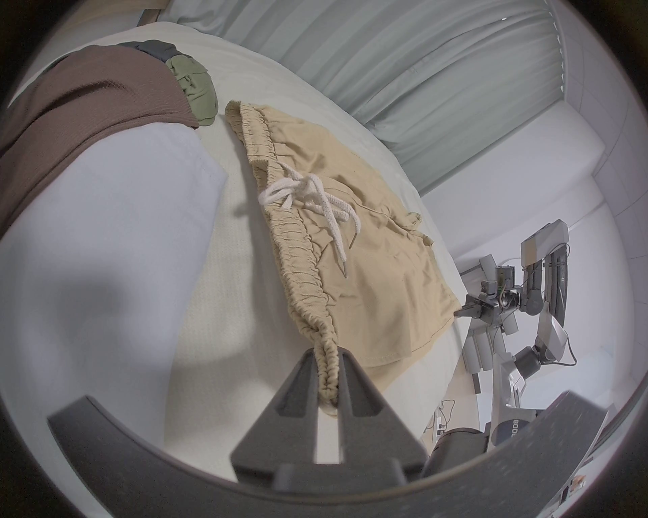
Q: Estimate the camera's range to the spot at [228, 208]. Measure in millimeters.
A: Maybe 130 mm.
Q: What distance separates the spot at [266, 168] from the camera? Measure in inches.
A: Somewhere near 5.8 in.
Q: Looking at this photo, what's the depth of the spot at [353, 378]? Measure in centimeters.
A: It's 6.4 cm away.
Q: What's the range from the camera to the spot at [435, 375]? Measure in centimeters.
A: The spot at [435, 375] sits about 23.9 cm away.
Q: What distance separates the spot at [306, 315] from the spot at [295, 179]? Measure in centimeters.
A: About 11.8 cm.
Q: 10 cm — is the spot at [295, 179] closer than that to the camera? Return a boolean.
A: False
